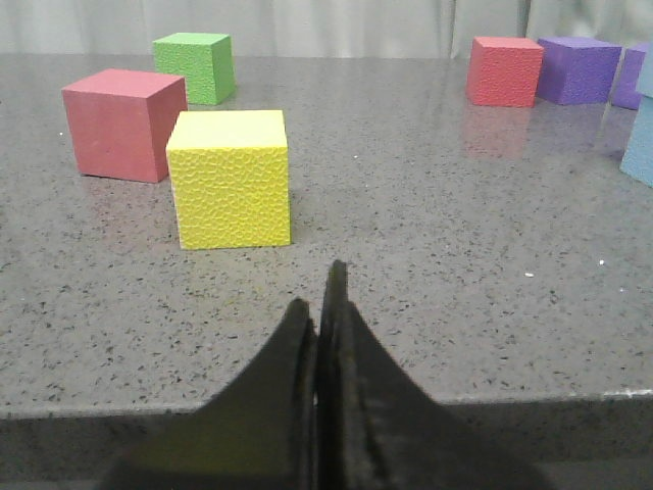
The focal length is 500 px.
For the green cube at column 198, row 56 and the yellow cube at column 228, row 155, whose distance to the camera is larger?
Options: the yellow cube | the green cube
the green cube
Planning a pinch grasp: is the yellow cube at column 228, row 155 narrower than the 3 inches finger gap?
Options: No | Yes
Yes
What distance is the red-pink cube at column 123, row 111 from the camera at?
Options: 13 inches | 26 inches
13 inches
